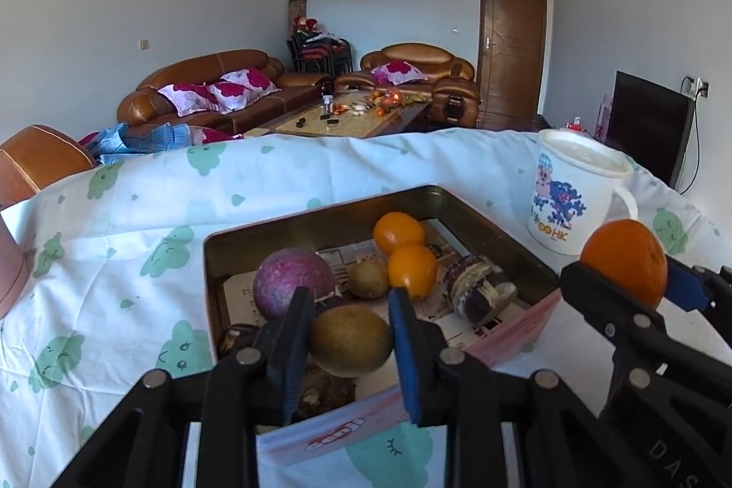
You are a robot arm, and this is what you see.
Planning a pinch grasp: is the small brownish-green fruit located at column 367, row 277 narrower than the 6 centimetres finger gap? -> Yep
